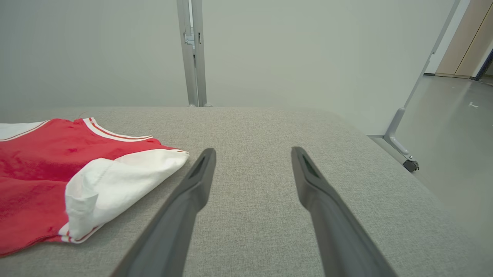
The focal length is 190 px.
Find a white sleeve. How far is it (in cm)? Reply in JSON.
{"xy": [112, 183], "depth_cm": 18.6}
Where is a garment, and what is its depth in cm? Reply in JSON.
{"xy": [64, 156], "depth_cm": 24.5}
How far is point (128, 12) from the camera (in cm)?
58.6
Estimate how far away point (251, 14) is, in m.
0.638
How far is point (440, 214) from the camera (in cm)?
24.2
